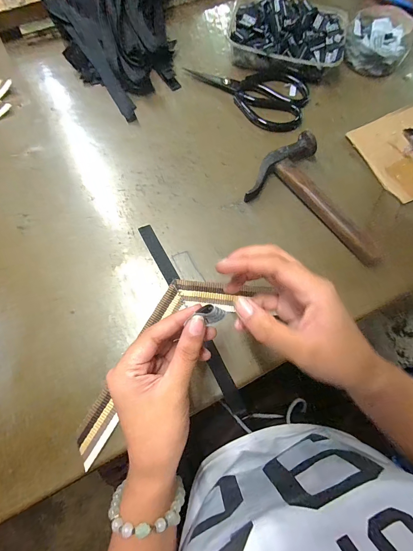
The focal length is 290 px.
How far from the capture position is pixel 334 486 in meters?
0.23

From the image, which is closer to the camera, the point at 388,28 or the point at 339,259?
the point at 339,259

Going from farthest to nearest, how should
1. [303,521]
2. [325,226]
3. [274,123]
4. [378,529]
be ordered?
[274,123]
[325,226]
[303,521]
[378,529]

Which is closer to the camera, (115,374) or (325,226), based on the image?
(115,374)

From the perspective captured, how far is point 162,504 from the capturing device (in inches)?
8.51

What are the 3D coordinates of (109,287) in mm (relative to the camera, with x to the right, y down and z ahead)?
(-114, 14, 336)

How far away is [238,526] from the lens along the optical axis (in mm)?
232

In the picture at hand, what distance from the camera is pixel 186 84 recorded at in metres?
0.43

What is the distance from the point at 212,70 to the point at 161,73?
7.8cm

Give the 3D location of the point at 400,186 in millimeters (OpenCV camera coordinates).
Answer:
(261, -119, 382)

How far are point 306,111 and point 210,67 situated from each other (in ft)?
0.54

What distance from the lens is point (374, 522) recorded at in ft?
0.64

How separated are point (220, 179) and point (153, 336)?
24.9cm

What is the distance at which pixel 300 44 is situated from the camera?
0.41 m

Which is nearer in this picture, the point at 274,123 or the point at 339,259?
the point at 339,259

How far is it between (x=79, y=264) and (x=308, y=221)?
0.960 feet

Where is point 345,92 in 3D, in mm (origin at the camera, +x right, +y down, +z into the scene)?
(213, -280, 431)

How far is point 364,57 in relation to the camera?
428mm

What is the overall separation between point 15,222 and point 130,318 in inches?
7.54

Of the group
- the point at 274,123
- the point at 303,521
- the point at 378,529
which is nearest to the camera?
the point at 378,529

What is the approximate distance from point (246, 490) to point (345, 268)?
272 mm

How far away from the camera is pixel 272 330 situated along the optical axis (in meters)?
0.19

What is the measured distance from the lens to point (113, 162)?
0.39m
